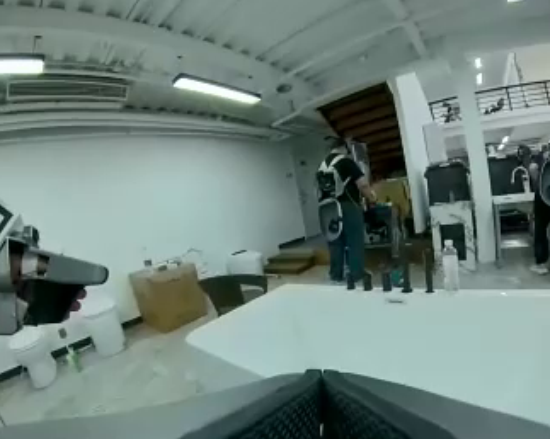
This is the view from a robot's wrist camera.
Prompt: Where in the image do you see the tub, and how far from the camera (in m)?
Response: x=487, y=351, 0.62 m

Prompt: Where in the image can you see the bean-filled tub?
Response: Not in view

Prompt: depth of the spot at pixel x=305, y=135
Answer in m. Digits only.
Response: 5.07

